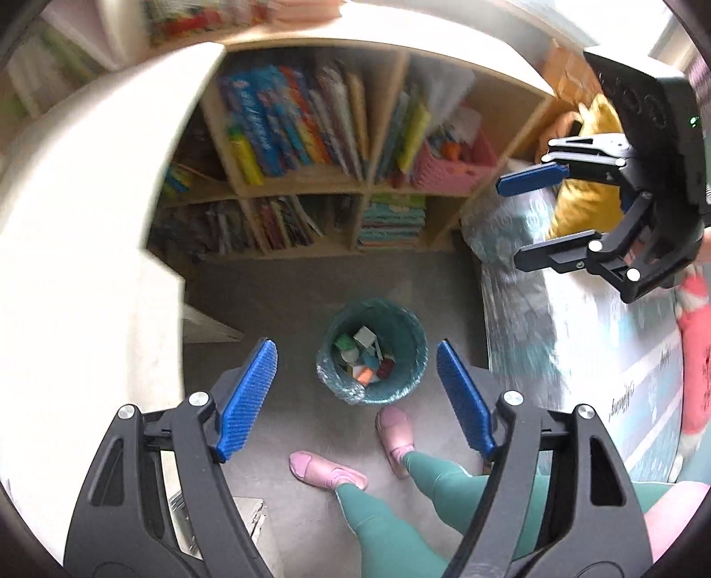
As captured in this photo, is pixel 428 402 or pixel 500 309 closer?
pixel 500 309

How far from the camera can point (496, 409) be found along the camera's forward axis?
69 millimetres

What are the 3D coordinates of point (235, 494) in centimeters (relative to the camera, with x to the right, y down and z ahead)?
(-39.4, 69.3, 61.1)

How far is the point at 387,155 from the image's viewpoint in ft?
1.68

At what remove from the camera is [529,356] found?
57.4 centimetres

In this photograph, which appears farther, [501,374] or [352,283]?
[352,283]

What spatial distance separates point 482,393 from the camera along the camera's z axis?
0.248 feet

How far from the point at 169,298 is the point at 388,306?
18.22 inches

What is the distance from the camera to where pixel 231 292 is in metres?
0.83

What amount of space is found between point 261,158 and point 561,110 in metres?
0.76

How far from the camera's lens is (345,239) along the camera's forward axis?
0.93 meters

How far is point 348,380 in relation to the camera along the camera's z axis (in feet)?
1.91

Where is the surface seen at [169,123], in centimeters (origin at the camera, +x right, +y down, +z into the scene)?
(-14.8, -12.3, 15.1)

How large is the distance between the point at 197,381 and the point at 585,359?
1.09m

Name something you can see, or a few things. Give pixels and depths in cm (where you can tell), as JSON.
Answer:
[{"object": "teal trash bin", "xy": [402, 331], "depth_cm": 67.2}, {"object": "pink basket", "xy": [449, 171], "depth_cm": 52.8}, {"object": "patterned bed", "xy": [578, 338], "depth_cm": 47.8}, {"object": "white desk", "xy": [89, 200]}, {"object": "wooden bookshelf", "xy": [311, 187], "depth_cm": 57.6}]

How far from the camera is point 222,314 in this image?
0.80 m

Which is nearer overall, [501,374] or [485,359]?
[501,374]

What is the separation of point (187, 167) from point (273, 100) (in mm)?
229
